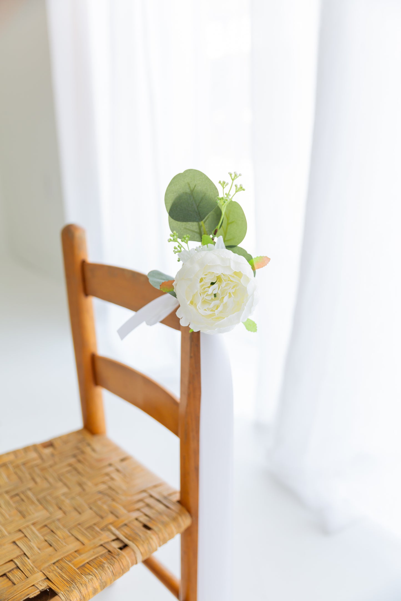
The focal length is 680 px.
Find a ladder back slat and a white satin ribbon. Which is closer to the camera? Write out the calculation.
Ladder back slat: at (122, 288), depth ≈ 139.3 cm
White satin ribbon: at (208, 455), depth ≈ 122.0 cm
Compare the depths: 122.0 < 139.3
Answer: white satin ribbon
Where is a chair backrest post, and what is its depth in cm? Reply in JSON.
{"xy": [83, 328], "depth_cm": 153.5}
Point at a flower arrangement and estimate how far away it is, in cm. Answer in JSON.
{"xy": [211, 260], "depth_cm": 103.3}
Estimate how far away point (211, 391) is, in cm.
118.5
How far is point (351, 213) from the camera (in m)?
1.655
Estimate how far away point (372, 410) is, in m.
1.794
